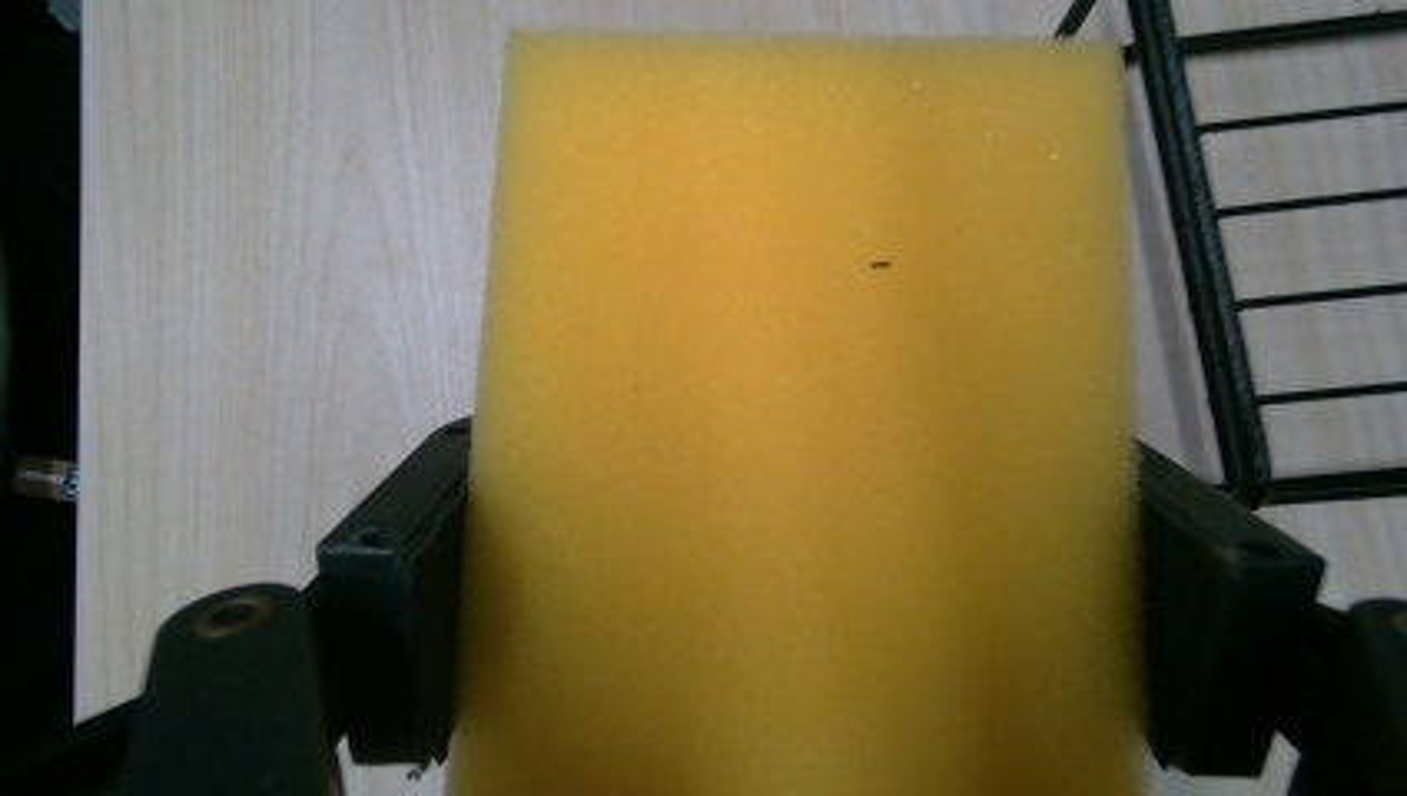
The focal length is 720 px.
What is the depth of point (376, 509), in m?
0.07
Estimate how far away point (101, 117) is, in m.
0.18
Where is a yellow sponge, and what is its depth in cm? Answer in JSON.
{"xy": [798, 595], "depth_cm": 6.7}
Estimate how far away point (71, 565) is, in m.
0.26
